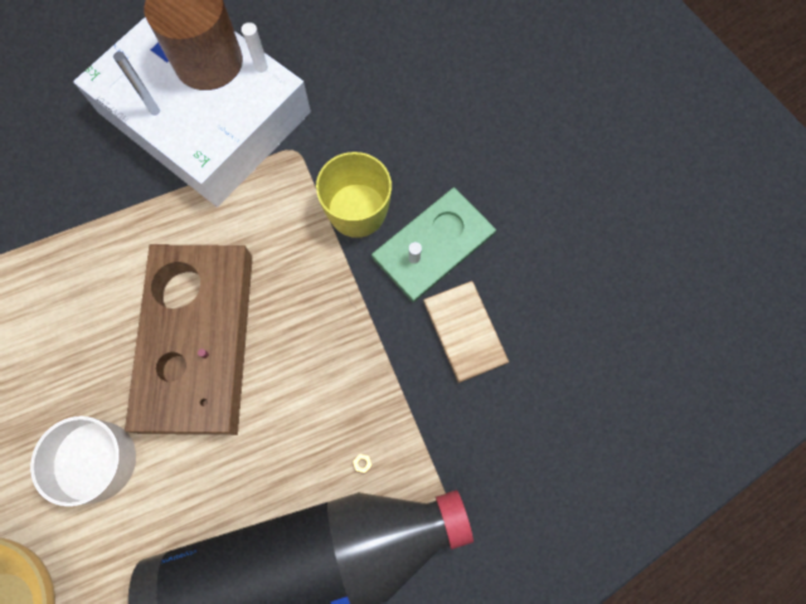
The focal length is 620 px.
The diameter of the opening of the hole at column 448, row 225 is 0.9 inches.
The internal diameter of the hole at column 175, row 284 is 1.3 inches.
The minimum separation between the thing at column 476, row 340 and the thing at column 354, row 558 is 2.8 inches.
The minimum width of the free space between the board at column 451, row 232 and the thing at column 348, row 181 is 0.5 inches.
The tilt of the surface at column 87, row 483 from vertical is 90 deg.
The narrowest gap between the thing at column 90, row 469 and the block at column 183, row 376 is 0.2 inches.
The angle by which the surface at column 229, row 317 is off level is 0 deg.
